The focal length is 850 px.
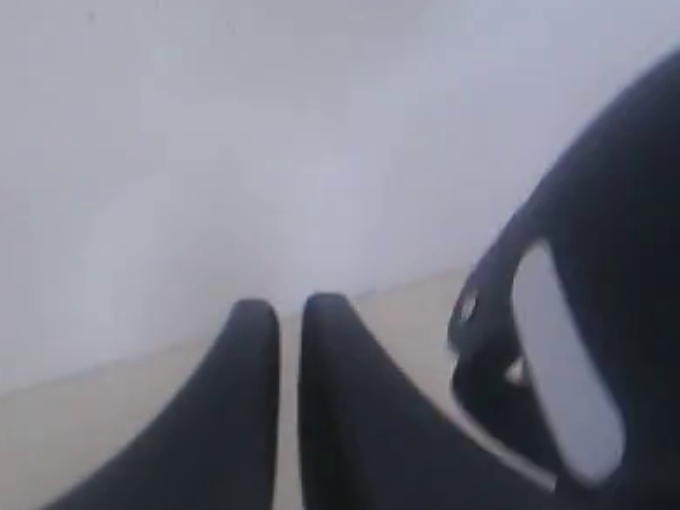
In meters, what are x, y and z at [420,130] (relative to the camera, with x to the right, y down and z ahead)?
(0.063, -0.097, 0.665)

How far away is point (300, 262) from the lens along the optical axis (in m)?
0.705

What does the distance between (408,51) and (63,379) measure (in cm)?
36.6

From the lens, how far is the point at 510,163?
729 millimetres

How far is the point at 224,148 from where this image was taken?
23.67 inches

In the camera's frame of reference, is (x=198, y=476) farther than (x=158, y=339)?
No

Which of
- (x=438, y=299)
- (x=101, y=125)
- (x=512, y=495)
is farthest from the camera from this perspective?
(x=438, y=299)

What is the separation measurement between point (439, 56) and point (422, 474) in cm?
58.0

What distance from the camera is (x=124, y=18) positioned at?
511 mm

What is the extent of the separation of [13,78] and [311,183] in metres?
0.237

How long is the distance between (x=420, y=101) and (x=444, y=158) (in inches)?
2.59

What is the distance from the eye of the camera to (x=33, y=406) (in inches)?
25.48

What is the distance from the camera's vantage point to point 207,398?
8.6cm

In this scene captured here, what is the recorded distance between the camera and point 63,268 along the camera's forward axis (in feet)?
2.004

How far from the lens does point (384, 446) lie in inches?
3.09

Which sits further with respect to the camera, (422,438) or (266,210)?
(266,210)

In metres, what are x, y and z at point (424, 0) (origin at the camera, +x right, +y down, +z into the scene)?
(0.060, -0.179, 0.590)

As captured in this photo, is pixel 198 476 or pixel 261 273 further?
pixel 261 273

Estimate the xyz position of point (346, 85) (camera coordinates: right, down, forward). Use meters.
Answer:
(0.005, -0.122, 0.609)

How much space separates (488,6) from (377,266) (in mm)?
244

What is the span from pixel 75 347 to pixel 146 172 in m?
0.165

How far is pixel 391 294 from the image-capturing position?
2.576ft

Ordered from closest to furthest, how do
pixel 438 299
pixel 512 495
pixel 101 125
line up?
pixel 512 495, pixel 101 125, pixel 438 299
